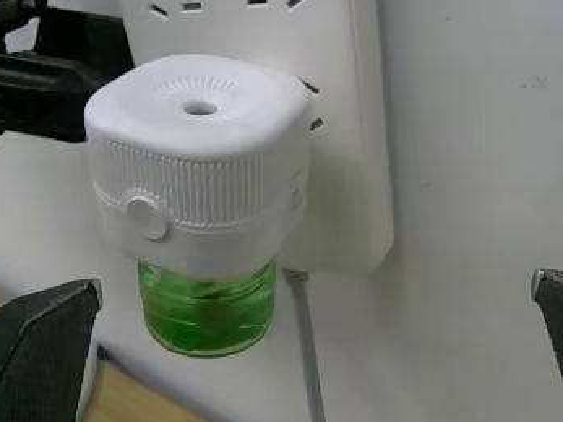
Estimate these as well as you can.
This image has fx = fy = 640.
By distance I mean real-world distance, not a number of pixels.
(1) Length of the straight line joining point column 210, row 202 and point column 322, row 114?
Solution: 62 mm
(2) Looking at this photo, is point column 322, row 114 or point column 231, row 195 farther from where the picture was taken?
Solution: point column 322, row 114
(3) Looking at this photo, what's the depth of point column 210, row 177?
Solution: 146 mm
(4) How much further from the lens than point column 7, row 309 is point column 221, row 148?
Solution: 63 mm
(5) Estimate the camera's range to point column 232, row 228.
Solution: 155 mm
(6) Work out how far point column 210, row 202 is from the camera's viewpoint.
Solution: 150 mm
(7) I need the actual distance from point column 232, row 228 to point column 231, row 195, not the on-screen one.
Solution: 9 mm
